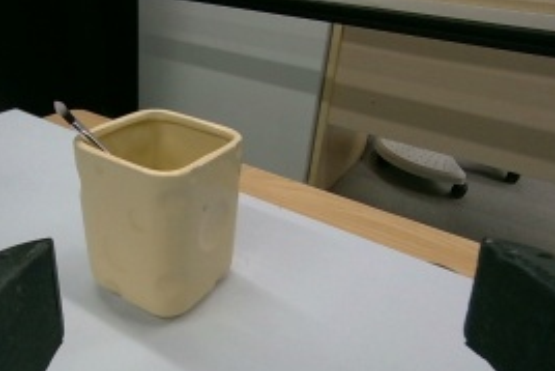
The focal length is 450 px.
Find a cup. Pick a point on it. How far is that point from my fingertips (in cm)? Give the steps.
Where the fingertips would meet: at (260, 253), depth ≈ 11.2 cm
Cup: at (160, 214), depth ≈ 24.2 cm
Forward = object depth - fingertip depth = 24.2 - 11.2 = 13.0 cm
Right of the fingertips ≈ -4.3 cm
Down from the fingertips ≈ -1.3 cm
Distance = √(forward² + right² + down²) = √(13.0² + (-4.3)² + (-1.3)²) = 13.8 cm
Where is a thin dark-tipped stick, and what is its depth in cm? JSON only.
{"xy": [79, 127], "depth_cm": 26.0}
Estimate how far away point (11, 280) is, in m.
0.067
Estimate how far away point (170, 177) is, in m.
0.231
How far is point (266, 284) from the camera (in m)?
0.329
